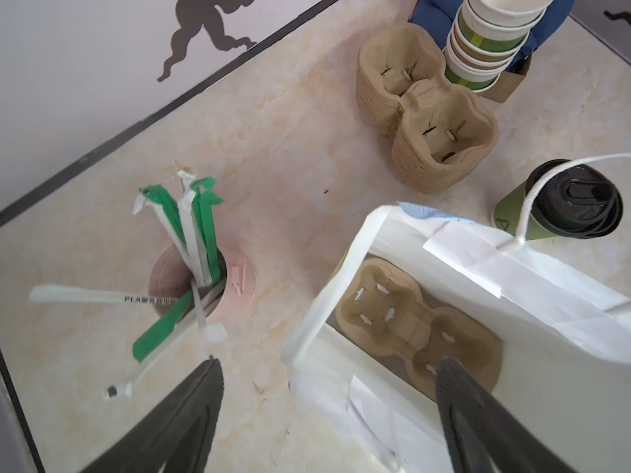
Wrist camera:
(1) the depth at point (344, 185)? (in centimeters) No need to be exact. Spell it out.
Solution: Forty-four centimetres
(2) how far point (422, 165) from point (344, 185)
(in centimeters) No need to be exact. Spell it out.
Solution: Fourteen centimetres
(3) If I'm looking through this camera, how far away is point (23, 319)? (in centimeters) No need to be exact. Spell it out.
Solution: Forty-three centimetres
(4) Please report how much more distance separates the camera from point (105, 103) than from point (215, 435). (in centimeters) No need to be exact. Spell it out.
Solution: Eight centimetres
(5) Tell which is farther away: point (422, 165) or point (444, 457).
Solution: Point (422, 165)
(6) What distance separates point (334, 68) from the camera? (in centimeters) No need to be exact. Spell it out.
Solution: Forty-eight centimetres
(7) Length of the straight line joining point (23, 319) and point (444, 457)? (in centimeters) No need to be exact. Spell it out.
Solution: Sixty centimetres
